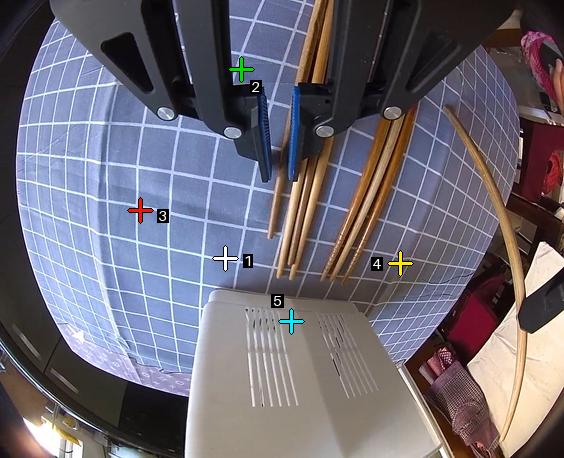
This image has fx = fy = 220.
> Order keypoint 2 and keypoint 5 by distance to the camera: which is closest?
Keypoint 2.
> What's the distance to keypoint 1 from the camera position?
5.9 inches.
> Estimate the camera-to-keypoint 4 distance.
7.1 inches.
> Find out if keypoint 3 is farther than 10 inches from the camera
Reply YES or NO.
NO.
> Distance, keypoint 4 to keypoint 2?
8.0 inches.
